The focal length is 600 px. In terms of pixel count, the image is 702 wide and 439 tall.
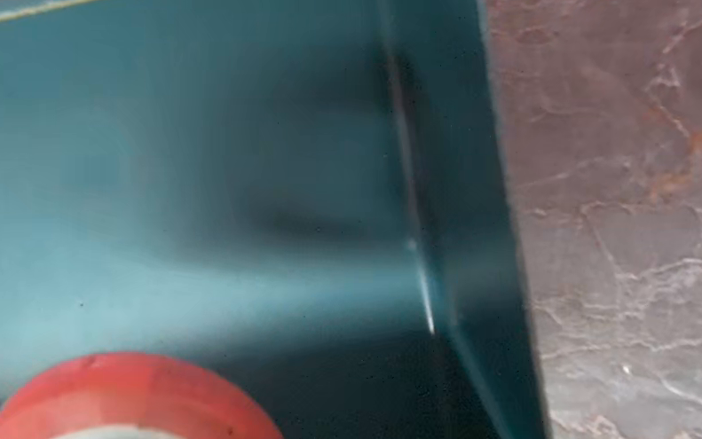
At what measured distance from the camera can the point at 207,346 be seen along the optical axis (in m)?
0.174

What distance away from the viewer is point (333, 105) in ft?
0.567

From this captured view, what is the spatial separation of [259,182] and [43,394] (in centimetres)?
9.6

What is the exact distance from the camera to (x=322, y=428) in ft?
0.587

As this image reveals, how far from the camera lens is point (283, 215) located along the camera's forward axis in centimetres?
17.4

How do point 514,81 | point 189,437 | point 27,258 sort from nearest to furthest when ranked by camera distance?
1. point 189,437
2. point 27,258
3. point 514,81

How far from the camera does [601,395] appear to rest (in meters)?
0.196

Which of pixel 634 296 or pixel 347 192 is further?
pixel 634 296

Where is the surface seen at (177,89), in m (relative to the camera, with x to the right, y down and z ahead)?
(-0.050, -0.035, 0.164)

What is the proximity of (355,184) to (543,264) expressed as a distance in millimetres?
60

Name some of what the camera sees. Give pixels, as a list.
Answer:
- red transparent tape roll [53,428]

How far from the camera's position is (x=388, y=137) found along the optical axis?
6.97 inches

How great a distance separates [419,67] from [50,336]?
5.02 inches

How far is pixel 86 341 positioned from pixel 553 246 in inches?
5.51

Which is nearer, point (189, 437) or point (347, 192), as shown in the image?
point (189, 437)

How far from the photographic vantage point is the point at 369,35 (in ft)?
0.566

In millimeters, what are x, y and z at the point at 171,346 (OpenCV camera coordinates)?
(-53, 34, 172)

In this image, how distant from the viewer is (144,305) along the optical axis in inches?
6.71
